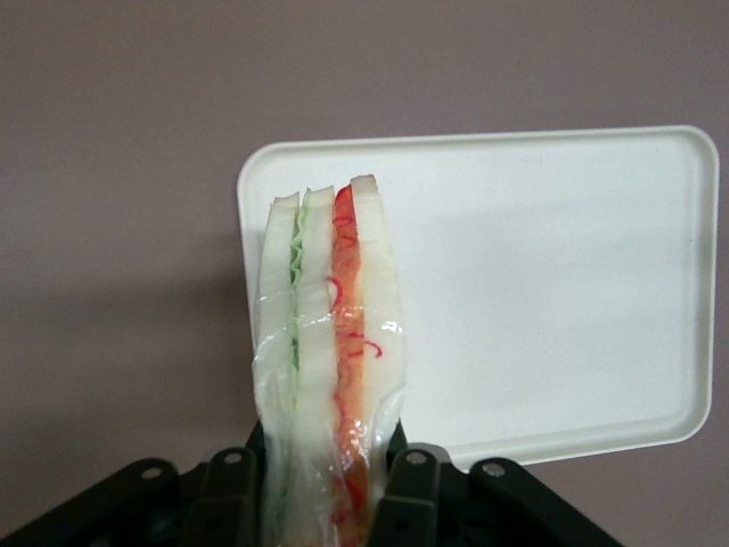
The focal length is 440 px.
Input: What's the extra depth of the point at x=229, y=35 beyond the point at x=384, y=262, in mm? Answer in JSON.
Output: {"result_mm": 152}
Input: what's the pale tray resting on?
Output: It's on a plain greyish-brown surface.
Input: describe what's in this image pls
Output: A black gripper holds a clear-wrapped sandwich with green and orange-red fillings in front of a white rectangular tray on a plain greyish-brown surface.
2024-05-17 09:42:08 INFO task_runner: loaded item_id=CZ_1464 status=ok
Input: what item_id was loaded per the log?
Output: CZ_1464
Input: Which of the cream tray near x=547, y=295 and the wrapped sandwich near x=330, y=354 is the camera farther from? Answer in JSON.
Output: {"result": "cream tray"}
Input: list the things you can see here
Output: A wrapped sandwich, a white tray, black gripper fingers and a greyish-brown surface.
